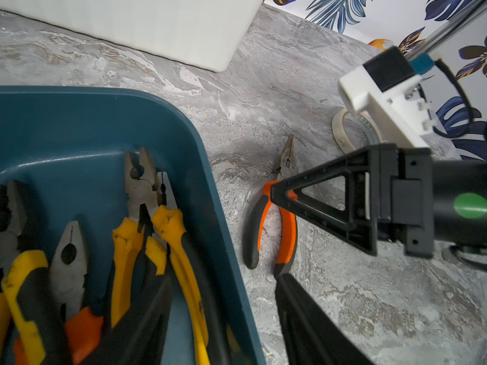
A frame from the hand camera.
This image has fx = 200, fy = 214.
The Euclidean distance from the gripper fingertips to the yellow-handled pliers near (10, 284) is 13 centimetres.
